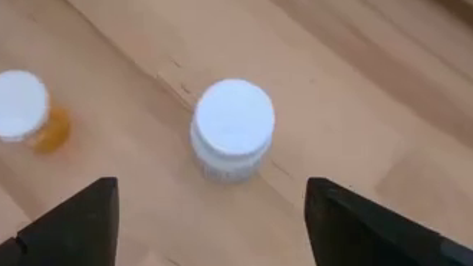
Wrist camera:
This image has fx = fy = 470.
Verify: TCP axis passes within 2 cm of the white-capped white bottle seen at [230, 127]. Write 1 for yes and 0 for no. Answer: 0
Along the approach direction, how far is the white-capped white bottle seen at [230, 127] past the fingertips (cm)? Answer: 14.0 cm.
